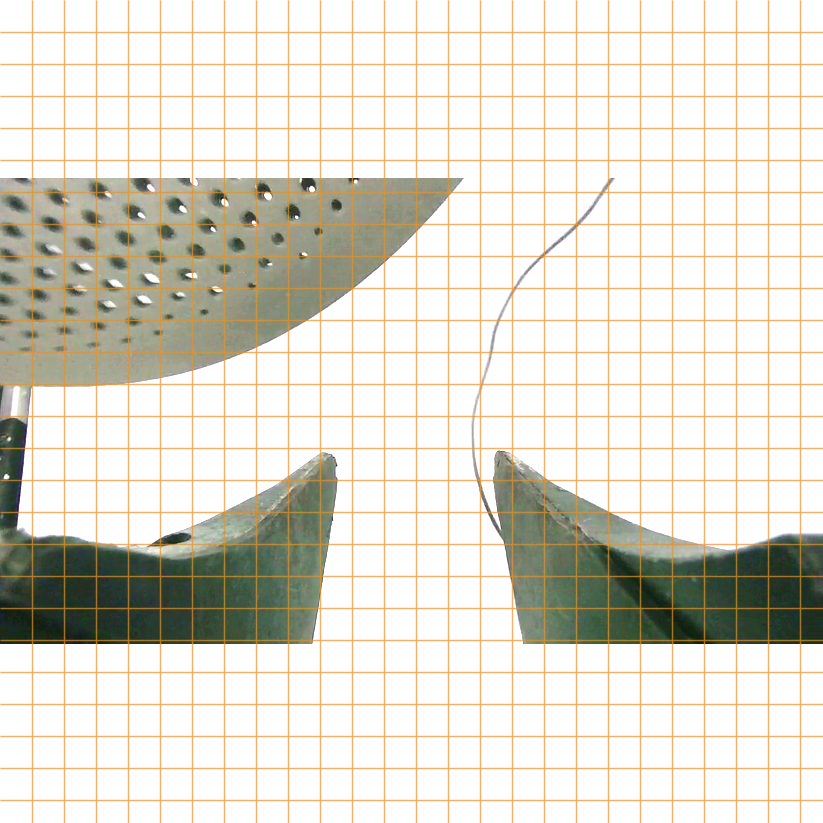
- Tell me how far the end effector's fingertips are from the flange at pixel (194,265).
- 9.7 cm
